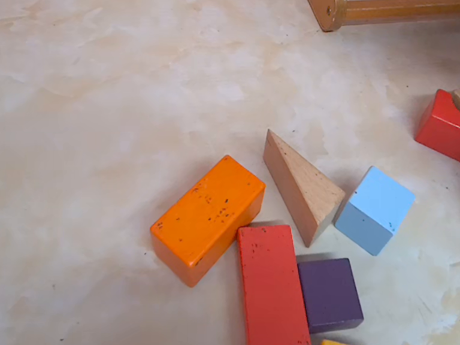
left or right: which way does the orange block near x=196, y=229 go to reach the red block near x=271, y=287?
right
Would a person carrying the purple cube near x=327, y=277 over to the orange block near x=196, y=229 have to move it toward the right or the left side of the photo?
left
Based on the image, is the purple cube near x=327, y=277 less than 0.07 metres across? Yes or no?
yes
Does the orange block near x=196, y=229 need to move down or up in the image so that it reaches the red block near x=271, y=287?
down
